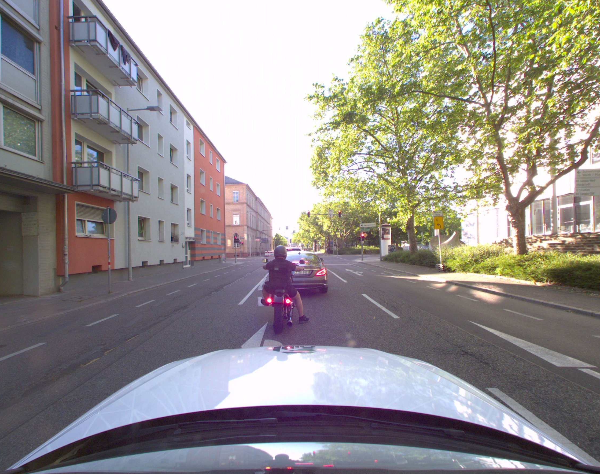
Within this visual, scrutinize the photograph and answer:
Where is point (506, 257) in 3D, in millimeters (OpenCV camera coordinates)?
(8898, 898, 11613)

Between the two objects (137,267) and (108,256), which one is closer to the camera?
(108,256)

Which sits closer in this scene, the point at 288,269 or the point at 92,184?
the point at 288,269

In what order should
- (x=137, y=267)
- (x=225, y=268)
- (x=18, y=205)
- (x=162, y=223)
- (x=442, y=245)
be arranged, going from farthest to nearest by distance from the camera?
(x=225, y=268), (x=442, y=245), (x=162, y=223), (x=137, y=267), (x=18, y=205)

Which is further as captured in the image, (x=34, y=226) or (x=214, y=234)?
(x=214, y=234)

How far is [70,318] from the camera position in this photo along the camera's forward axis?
616 centimetres

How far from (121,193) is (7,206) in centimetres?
436

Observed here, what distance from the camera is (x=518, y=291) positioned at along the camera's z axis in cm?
861

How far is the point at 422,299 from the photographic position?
760 cm

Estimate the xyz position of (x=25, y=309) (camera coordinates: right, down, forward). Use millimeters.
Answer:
(-7612, 1970, 6833)

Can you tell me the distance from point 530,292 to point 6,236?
17.5m

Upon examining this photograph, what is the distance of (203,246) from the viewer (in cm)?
2389

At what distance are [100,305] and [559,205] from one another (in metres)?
31.5

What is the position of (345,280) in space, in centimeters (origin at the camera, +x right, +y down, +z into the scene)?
(210, 201, 1220)

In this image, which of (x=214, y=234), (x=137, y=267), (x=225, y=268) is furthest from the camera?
(x=214, y=234)

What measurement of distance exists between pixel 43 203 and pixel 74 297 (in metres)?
3.38

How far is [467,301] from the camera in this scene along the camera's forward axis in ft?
24.4

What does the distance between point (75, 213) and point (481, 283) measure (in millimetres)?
16043

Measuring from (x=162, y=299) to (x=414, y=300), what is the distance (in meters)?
7.81

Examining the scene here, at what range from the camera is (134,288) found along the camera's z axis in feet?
34.2

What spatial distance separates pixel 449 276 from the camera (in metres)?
12.6

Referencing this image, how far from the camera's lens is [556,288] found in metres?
8.65

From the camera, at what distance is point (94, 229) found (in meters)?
11.5
